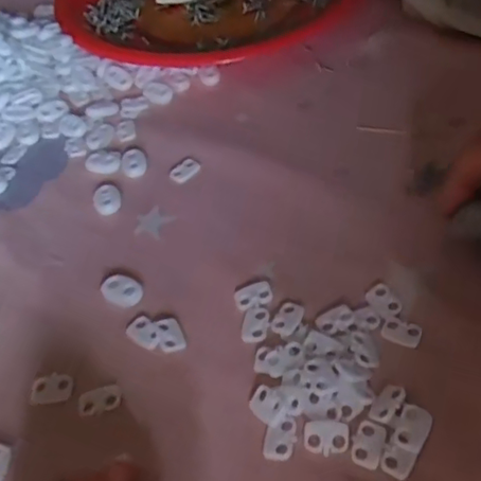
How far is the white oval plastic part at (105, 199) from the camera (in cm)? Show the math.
Endpoints: (107, 183), (107, 216)
True size: about 1.9 cm
Size in pixels = 216 - 183 = 33 px
Focal length: about 650 px
Depth = focal length * true size / size in pixels = 650 * 1.9 / 33 = 37.4 cm
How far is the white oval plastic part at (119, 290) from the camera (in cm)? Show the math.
Endpoints: (100, 290), (143, 290)
True size: about 2.2 cm
Size in pixels = 143 - 100 = 43 px
Depth = focal length * true size / size in pixels = 650 * 2.2 / 43 = 33.3 cm
